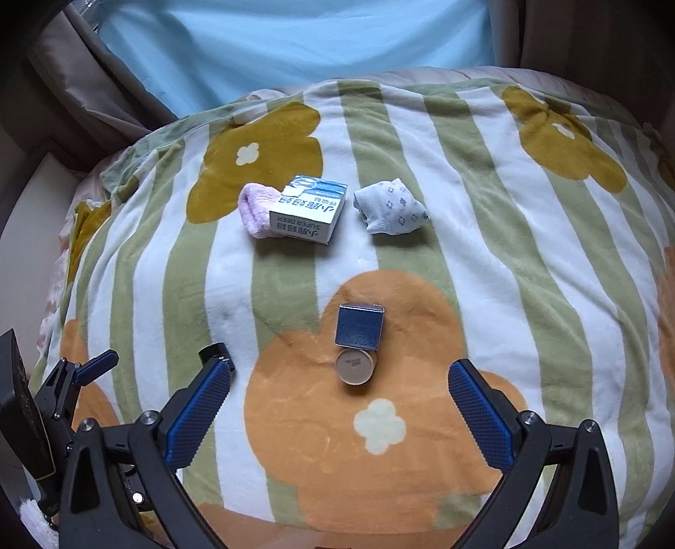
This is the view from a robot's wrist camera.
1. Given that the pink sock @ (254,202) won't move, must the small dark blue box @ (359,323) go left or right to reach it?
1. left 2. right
1.
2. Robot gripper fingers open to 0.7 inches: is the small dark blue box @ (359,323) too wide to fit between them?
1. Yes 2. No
1.
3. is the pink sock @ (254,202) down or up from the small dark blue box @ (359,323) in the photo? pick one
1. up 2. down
1.
